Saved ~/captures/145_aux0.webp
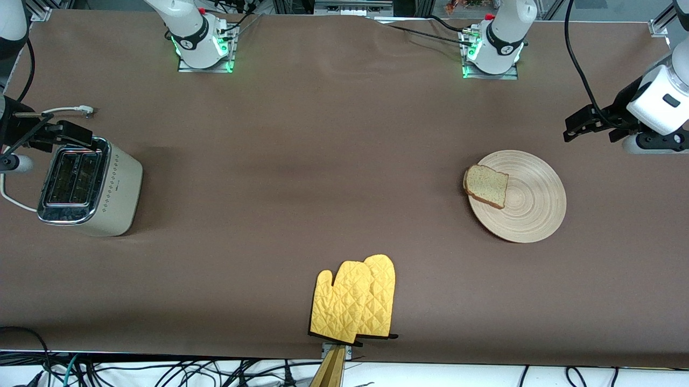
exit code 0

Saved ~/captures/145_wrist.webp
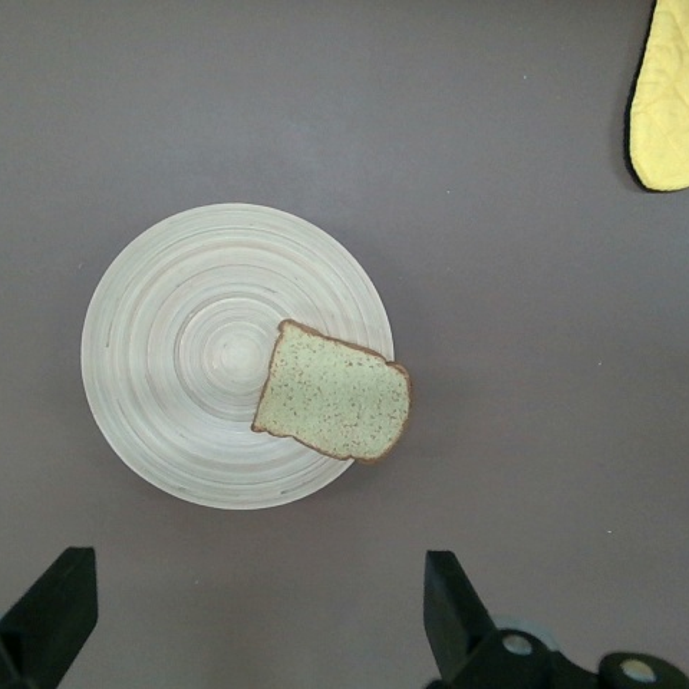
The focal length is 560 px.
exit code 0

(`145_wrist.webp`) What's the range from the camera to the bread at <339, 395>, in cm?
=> 52.9 cm
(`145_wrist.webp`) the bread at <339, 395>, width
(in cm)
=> 13.8 cm
